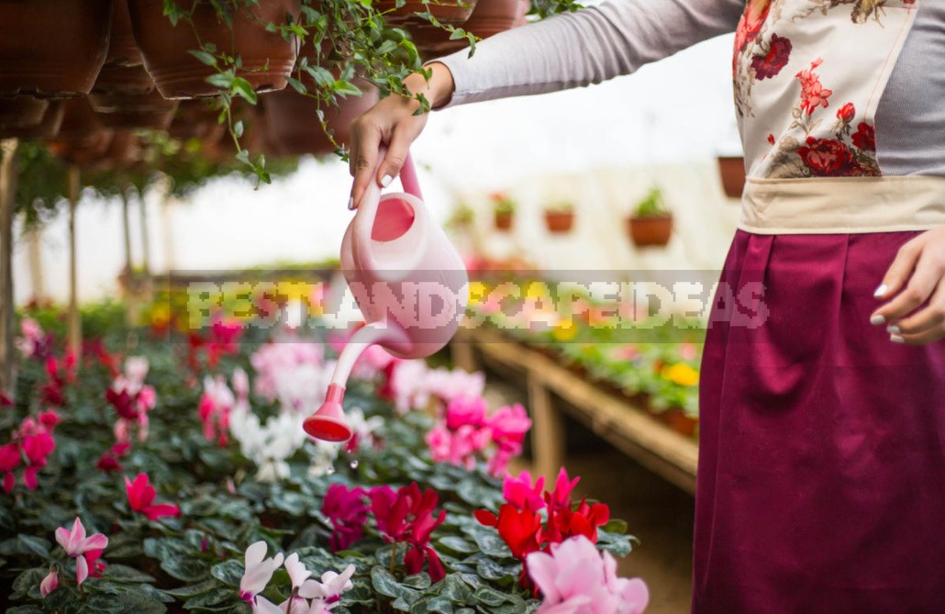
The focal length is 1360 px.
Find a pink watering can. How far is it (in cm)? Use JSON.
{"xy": [394, 289], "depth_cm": 144.3}
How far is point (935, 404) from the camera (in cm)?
143.6
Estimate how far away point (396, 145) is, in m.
1.430
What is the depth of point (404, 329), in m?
1.479
